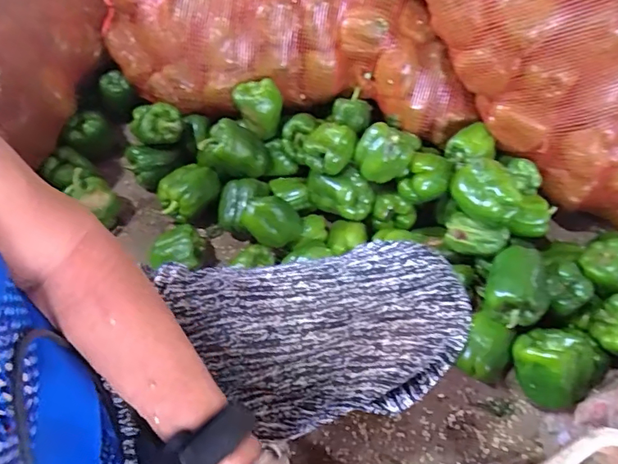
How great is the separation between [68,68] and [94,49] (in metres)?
0.086

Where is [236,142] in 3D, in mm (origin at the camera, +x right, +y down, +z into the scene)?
(-120, -148, 804)

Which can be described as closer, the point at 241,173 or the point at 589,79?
the point at 589,79

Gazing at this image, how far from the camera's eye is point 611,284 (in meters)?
0.756

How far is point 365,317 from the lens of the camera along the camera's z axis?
405mm

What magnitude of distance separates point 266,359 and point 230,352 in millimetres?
30

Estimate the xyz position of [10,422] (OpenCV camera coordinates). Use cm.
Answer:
(-14.0, 8.9, 22.9)

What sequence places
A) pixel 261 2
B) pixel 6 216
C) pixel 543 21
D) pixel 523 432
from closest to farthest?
pixel 6 216 < pixel 543 21 < pixel 523 432 < pixel 261 2

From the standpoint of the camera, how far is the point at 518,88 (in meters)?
0.746

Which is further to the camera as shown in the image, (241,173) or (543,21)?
(241,173)

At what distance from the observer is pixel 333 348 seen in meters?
0.404

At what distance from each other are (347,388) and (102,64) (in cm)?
78.6

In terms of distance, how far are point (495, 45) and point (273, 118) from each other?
0.370 metres

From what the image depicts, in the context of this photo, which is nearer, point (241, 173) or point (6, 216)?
point (6, 216)

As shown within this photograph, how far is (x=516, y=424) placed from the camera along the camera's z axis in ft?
2.466

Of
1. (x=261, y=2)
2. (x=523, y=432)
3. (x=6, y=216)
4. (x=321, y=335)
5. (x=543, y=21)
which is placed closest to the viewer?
(x=6, y=216)

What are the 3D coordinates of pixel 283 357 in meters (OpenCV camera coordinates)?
(-0.021, 0.101, 0.394)

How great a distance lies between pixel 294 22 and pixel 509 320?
1.970ft

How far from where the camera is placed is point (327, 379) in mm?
417

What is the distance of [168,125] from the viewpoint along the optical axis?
86.5 centimetres

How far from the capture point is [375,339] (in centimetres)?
41.0

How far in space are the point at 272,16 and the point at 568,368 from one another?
715 millimetres

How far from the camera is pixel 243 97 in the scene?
841 millimetres
